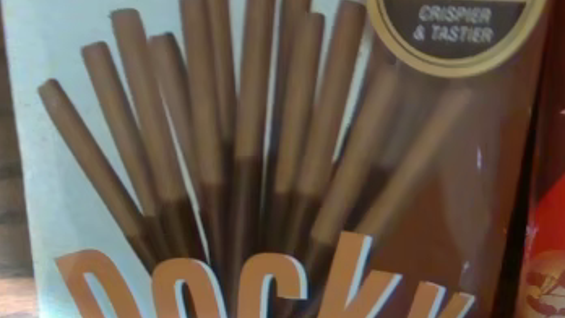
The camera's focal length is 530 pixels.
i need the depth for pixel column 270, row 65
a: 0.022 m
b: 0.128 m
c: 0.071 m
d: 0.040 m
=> c
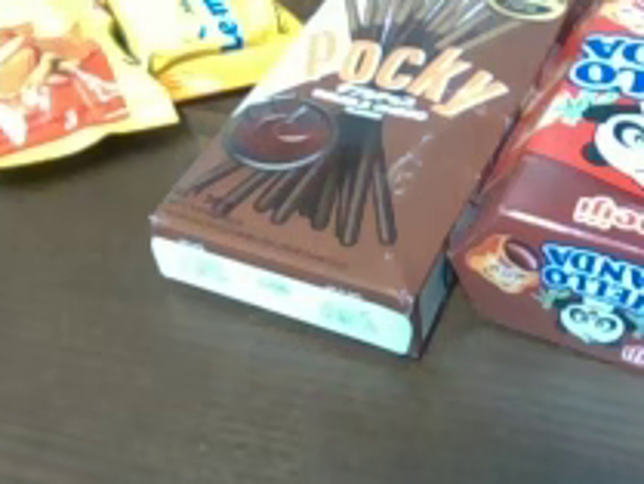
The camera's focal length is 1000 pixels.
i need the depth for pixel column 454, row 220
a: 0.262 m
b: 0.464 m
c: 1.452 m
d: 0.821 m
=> a
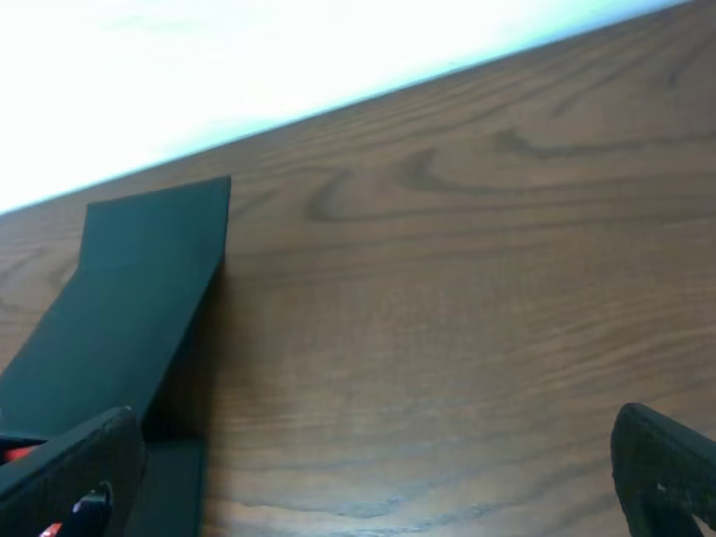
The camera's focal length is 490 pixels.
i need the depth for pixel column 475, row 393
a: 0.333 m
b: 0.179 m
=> a
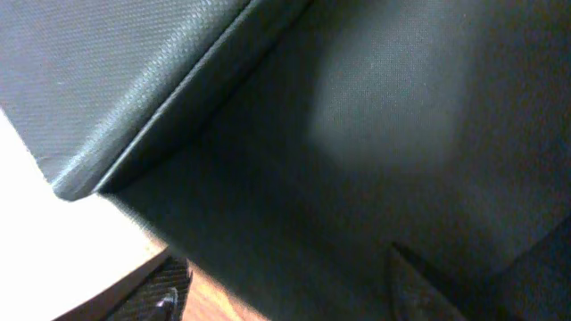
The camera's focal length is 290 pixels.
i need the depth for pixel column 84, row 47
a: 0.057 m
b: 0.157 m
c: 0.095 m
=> a
